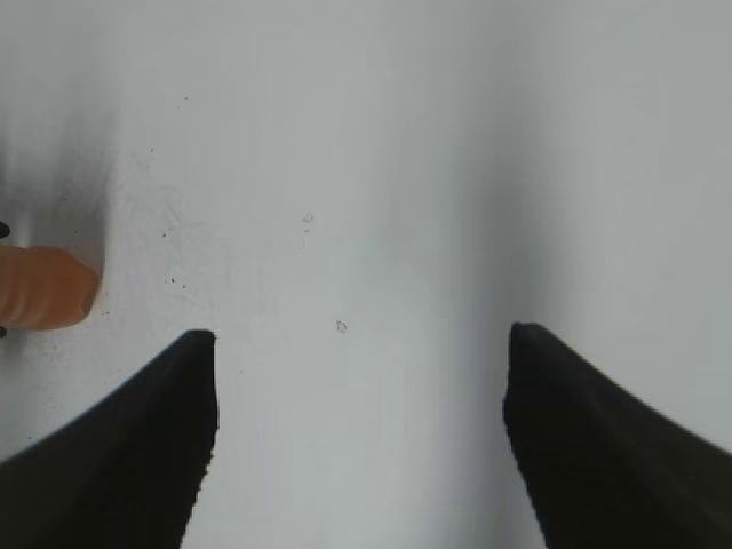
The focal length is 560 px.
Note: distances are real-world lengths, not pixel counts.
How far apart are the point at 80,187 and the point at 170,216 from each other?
7.7 cm

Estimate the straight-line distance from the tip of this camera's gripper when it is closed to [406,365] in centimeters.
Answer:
29.2

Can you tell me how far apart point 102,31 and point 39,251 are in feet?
0.62

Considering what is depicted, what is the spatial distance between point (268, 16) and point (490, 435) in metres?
0.36

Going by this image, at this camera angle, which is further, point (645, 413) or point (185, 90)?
point (185, 90)

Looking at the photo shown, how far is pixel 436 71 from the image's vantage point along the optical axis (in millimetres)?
424

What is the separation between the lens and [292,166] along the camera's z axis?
1.403 feet

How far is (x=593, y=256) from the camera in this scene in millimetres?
401

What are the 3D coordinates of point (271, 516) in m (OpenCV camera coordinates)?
(-0.070, 0.189, 0.407)

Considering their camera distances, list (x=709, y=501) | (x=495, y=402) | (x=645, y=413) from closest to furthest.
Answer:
(x=709, y=501), (x=645, y=413), (x=495, y=402)

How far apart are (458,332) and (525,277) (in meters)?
0.06

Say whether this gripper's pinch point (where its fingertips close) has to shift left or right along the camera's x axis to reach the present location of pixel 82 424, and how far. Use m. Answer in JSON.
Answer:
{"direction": "left", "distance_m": 0.040}

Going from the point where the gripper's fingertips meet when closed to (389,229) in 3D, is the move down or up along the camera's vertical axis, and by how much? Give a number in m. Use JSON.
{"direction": "up", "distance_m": 0.043}

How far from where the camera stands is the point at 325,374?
1.350 ft

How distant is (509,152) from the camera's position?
1.357ft

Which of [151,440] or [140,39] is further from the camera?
[140,39]

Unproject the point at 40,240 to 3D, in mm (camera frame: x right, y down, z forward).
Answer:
(-255, -10, 440)

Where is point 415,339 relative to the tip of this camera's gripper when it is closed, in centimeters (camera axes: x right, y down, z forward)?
(3.5, 3.7, 28.7)

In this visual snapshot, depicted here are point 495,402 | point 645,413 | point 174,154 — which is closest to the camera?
point 645,413

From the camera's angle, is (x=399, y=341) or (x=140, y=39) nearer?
(x=399, y=341)

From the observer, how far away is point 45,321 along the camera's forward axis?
38.5cm

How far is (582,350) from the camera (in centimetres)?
39.6

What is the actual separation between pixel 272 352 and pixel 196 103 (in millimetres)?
202

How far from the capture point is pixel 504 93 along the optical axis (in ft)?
1.37

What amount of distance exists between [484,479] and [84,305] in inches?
12.45

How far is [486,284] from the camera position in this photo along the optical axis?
406 mm

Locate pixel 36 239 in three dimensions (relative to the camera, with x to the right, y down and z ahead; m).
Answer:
(-0.259, -0.011, 0.441)
